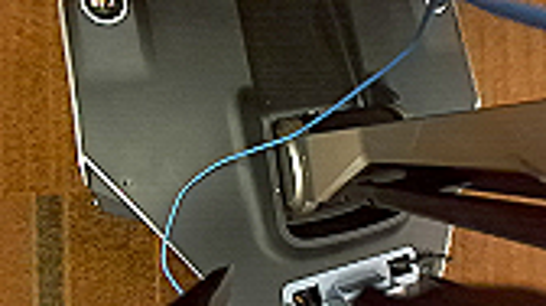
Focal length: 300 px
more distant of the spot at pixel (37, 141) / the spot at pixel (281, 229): the spot at pixel (37, 141)
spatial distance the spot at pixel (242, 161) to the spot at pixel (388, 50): 32 centimeters
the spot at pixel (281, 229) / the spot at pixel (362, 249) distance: 15 centimeters
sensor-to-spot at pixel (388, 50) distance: 50 centimeters
